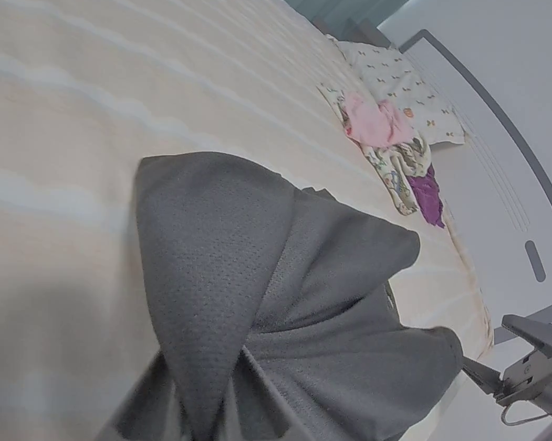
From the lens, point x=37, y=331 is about 6.9 cm away.
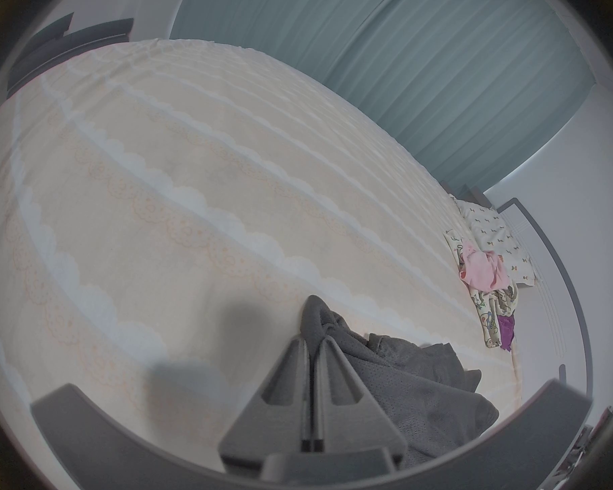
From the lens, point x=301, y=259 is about 11.8 cm away.
